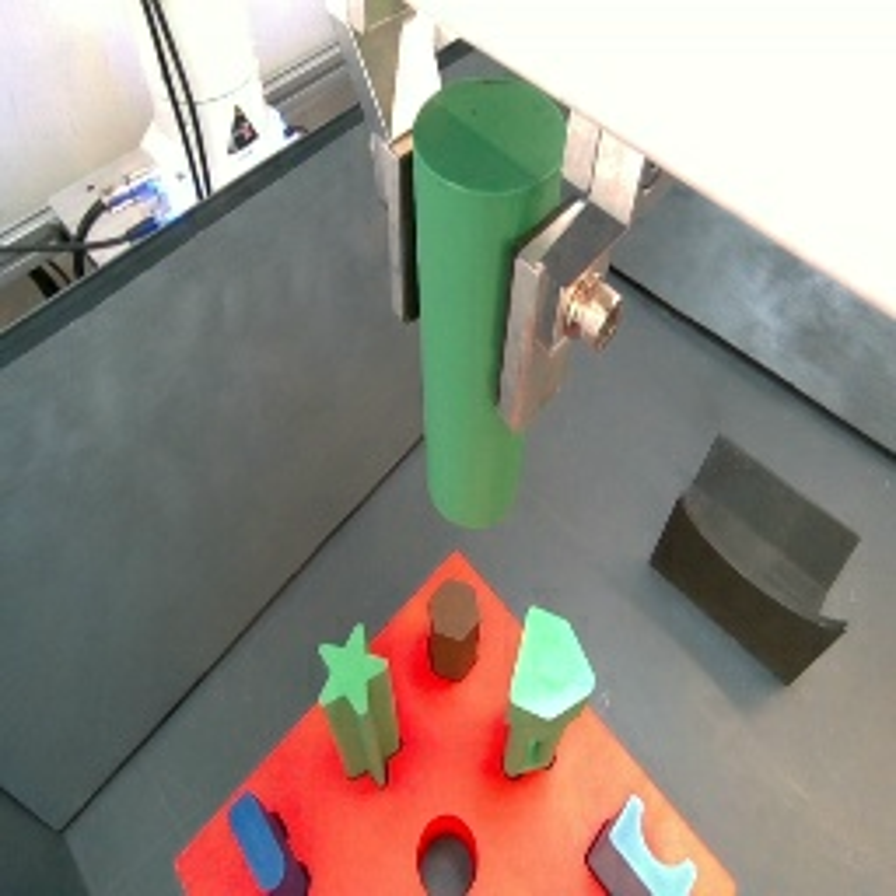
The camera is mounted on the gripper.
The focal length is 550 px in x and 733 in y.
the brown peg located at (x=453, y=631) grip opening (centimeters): 3
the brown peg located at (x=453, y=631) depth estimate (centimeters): 33
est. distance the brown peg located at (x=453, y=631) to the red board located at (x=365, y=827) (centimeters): 10
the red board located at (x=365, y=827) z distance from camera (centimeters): 32
